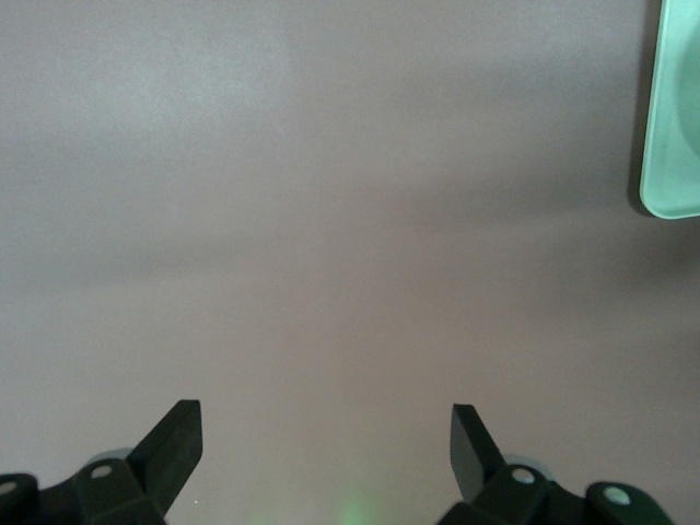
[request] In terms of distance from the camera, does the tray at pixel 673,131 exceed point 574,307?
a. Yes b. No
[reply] b
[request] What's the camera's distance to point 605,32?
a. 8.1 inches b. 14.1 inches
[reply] b
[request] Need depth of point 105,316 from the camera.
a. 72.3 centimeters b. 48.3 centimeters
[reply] b
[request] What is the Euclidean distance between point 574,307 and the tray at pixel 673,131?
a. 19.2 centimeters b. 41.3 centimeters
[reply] a
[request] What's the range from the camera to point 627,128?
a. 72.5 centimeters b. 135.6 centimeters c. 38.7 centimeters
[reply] c
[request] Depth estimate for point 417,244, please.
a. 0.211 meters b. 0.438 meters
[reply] b
